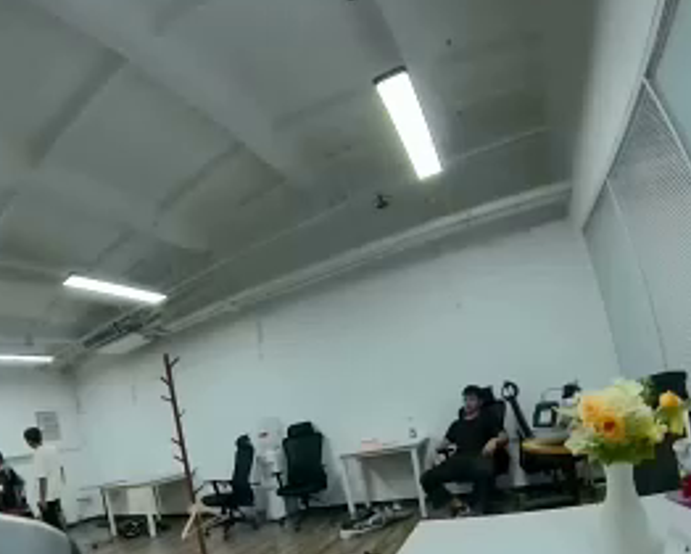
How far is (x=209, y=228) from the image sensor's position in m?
4.657

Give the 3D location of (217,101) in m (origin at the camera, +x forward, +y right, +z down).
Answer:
(2.988, -0.904, -1.368)

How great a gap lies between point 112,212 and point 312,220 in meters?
2.083

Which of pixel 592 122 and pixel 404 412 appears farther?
pixel 404 412

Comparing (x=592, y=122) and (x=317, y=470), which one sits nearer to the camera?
(x=592, y=122)

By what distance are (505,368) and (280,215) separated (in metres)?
2.958

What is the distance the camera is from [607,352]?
11.540 feet

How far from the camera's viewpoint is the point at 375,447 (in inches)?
151.72

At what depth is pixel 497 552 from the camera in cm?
73.9

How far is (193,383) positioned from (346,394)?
2.342m

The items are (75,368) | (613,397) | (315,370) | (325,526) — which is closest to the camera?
(613,397)

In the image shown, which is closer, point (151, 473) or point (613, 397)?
point (613, 397)

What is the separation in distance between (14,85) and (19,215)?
1528mm

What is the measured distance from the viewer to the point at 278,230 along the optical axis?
4.901 m

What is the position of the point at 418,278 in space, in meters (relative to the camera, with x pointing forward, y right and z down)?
(4.533, 0.794, 0.001)

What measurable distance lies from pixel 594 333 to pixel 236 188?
3787mm

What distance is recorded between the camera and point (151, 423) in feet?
17.317

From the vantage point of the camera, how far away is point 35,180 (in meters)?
2.990

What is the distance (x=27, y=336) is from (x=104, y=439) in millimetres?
2201

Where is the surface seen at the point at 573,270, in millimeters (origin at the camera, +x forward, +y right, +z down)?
(3911, 2244, -165)

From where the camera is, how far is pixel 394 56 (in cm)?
314.1

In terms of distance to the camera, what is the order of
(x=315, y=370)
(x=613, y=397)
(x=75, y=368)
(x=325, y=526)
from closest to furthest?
(x=613, y=397) < (x=325, y=526) < (x=315, y=370) < (x=75, y=368)

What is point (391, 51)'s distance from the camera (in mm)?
3091
